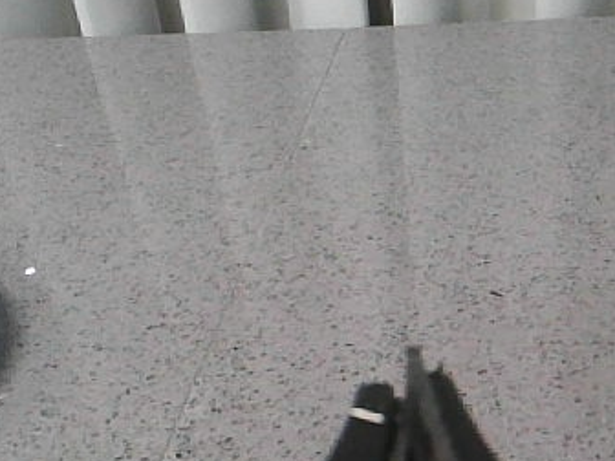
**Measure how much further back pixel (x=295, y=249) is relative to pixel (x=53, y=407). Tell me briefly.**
It's 7.4 cm deeper.

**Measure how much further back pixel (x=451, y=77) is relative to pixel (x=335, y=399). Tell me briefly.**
It's 25.2 cm deeper.

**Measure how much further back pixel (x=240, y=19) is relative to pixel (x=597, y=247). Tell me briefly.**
It's 33.3 cm deeper.

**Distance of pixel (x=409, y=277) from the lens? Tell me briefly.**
41.8 cm.

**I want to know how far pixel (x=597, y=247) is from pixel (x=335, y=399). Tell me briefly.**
roughly 15.2 cm

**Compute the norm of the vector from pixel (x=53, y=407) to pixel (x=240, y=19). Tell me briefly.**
Around 45.0 cm.

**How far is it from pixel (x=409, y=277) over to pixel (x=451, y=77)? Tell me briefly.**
That's roughly 23.3 cm.

